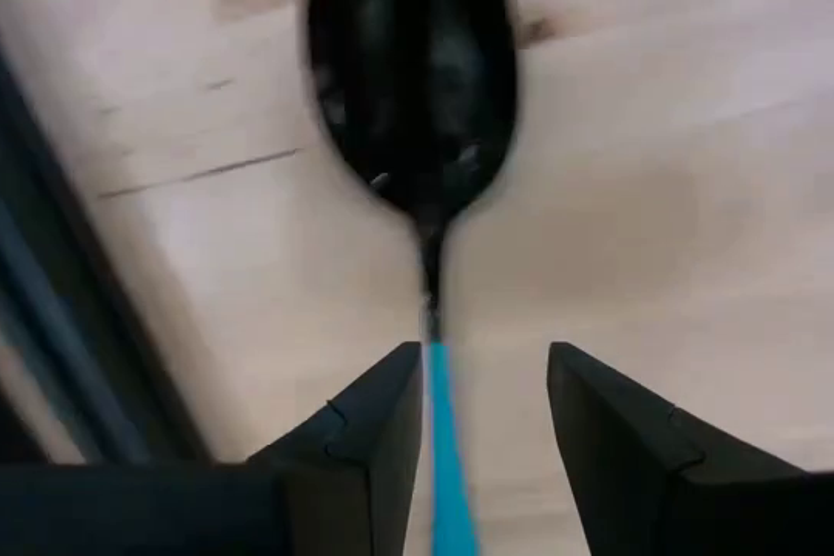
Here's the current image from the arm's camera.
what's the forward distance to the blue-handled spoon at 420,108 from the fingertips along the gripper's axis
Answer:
16mm
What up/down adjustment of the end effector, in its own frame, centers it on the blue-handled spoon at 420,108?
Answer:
up by 54mm
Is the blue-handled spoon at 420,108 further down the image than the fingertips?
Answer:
no
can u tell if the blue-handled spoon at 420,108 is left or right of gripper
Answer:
left
